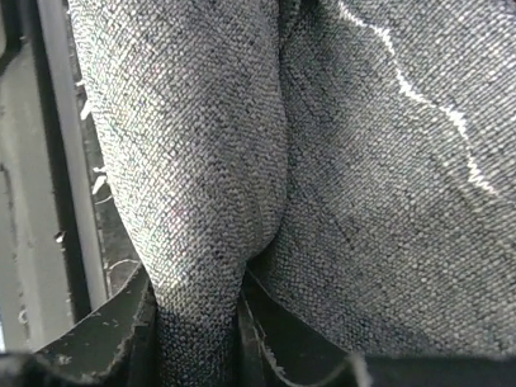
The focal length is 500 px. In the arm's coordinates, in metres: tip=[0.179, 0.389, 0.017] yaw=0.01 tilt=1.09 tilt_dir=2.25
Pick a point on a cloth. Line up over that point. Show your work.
Cloth: at (327, 100)
Going straight down, the gripper lands at: (221, 262)
Gap right in the picture ≈ 0.040 m
Gap up in the picture ≈ 0.047 m
Picture right, in the arm's axes = (cos(yaw), sin(yaw)) = (cos(0.01), sin(0.01)) = (1.000, 0.010)
Picture up, in the arm's axes = (-sin(yaw), cos(yaw)) = (-0.010, 1.000)
Move = gap right · picture right + gap up · picture up = 0.040 · (1.000, 0.010) + 0.047 · (-0.010, 1.000) = (0.040, 0.047) m
Target = tip + move = (0.179, 0.389) + (0.040, 0.047) = (0.219, 0.436) m
Distance to move = √(0.040² + 0.047²) = 0.062 m
Lined up already (within 0.02 m)? 0.062 ≥ 0.02, so no
